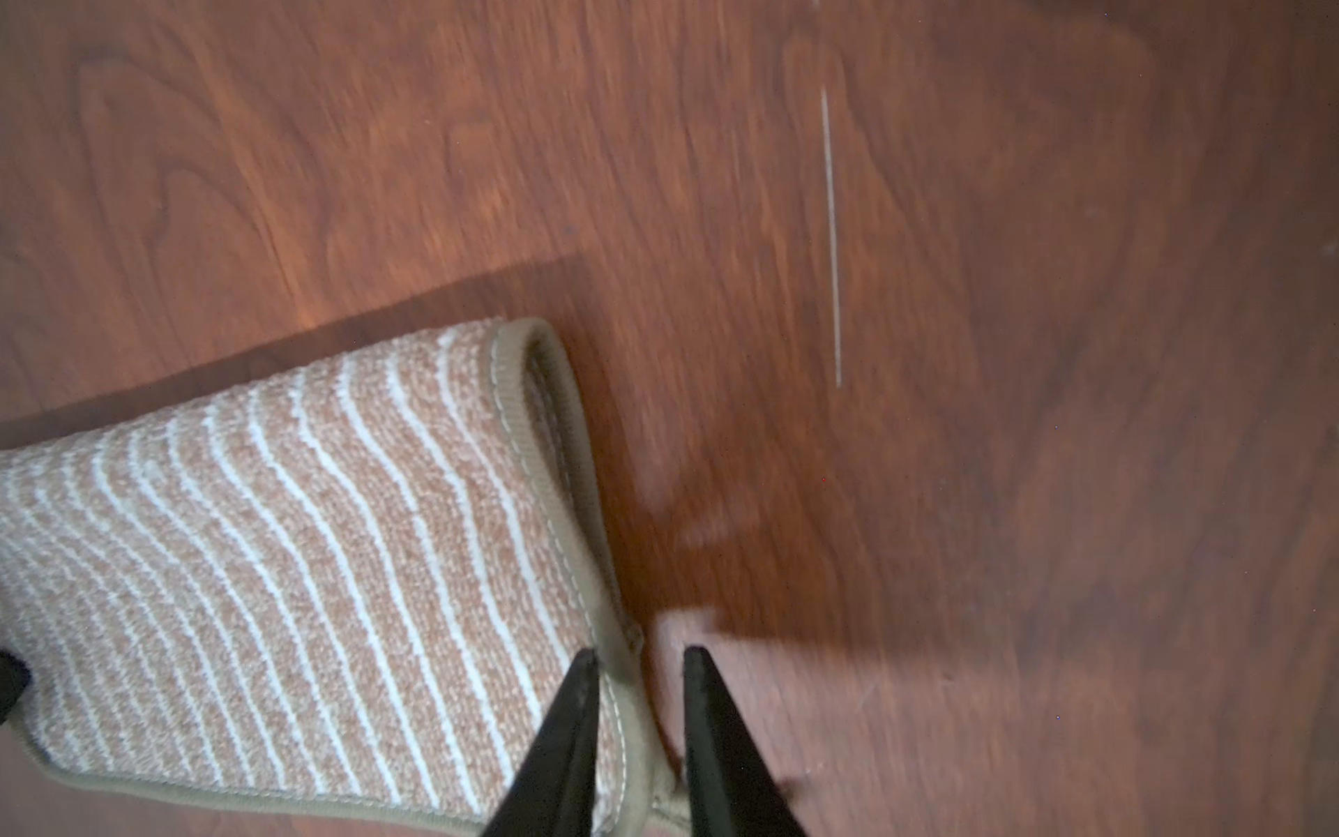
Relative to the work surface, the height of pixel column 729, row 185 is 0.0 cm.
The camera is 9.2 cm above the work surface.
